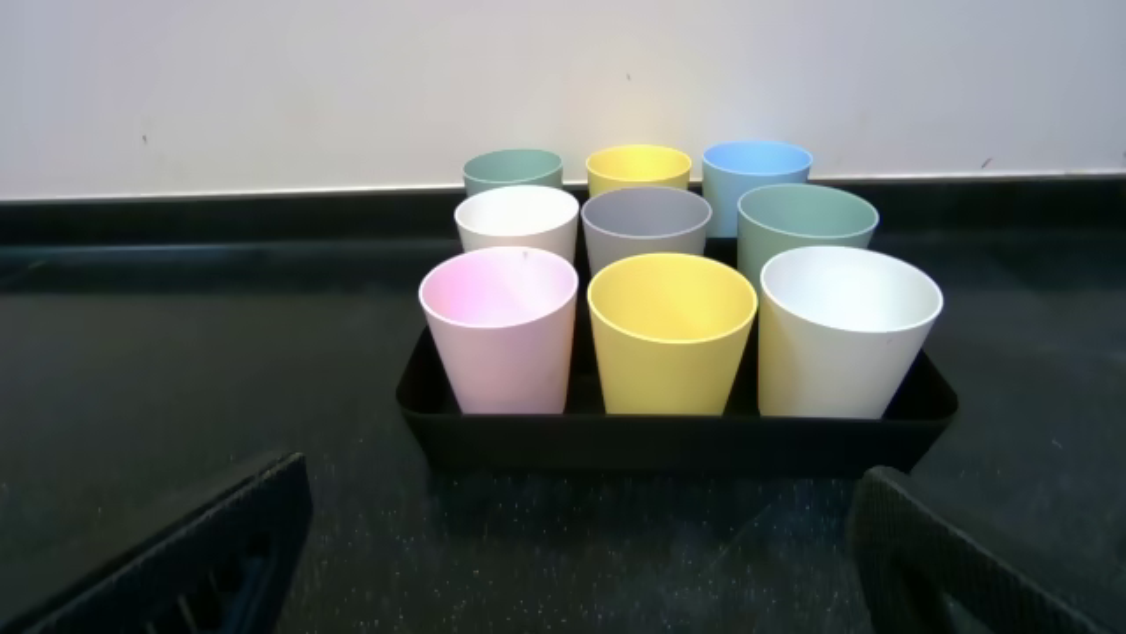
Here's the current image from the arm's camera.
Query: Coming at the yellow cup located at (674,302) from the side opposite the pink cup located at (498,293): is that the left or right in the camera image?
Result: Right
Query: From the camera's view, which side of the yellow cup located at (674,302) should I push, left or right, to slide it toward the pink cup located at (498,293)?
Result: Right
Query: Where would you grab the black tray located at (748,442), its left or right side, to pull it in toward the middle of the image?
Result: Left
